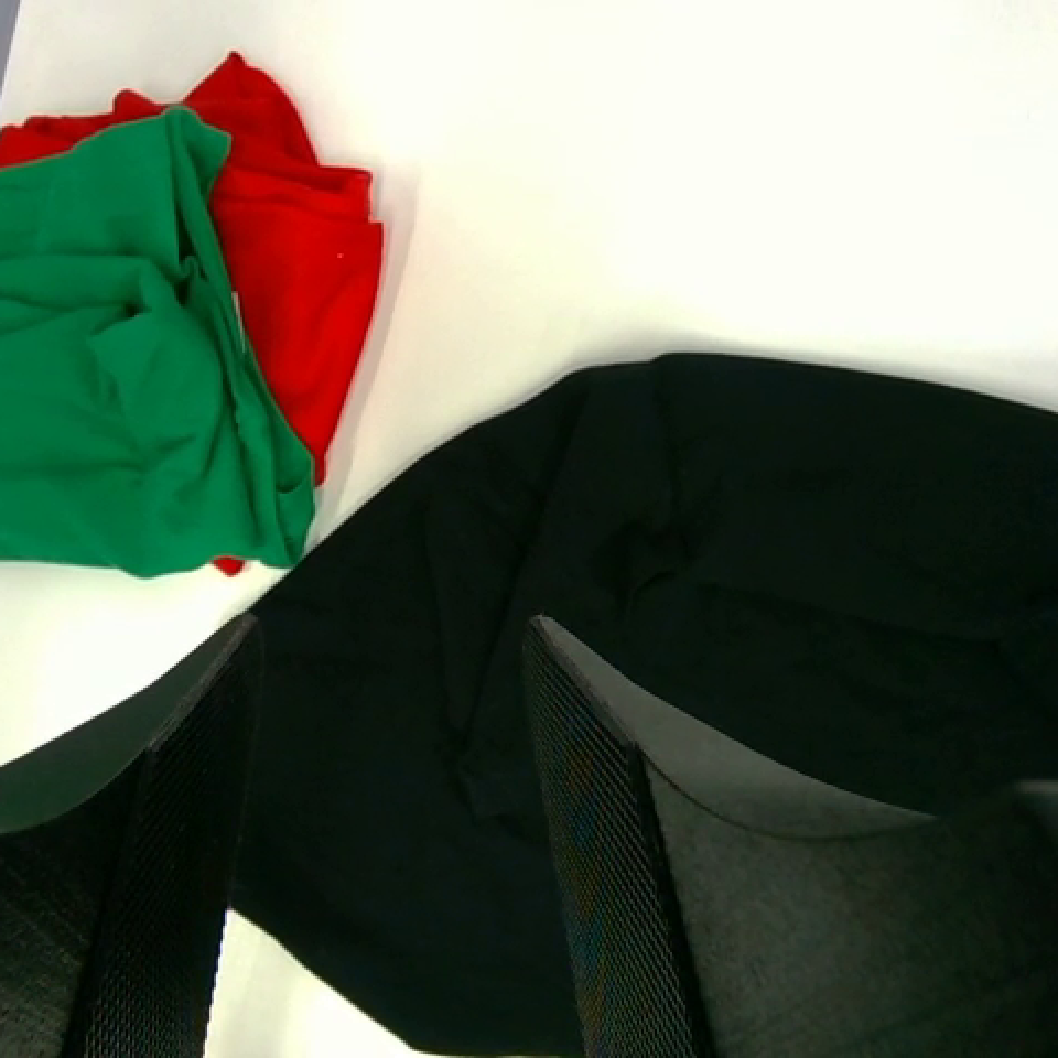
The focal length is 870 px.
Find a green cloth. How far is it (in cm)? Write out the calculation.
Location: (91, 419)
Edges: (34, 163), (139, 573)
Size in the image = sqrt((139 - 34)^2 + (573 - 163)^2) = 423 px
Actual size: about 21.1 cm
Distance from the camera = focal length * actual size / size in the image = 870 * 21.1 / 423 = 43.4 cm
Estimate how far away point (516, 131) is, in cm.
44.2
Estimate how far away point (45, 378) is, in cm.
42.7
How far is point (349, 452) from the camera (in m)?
0.46
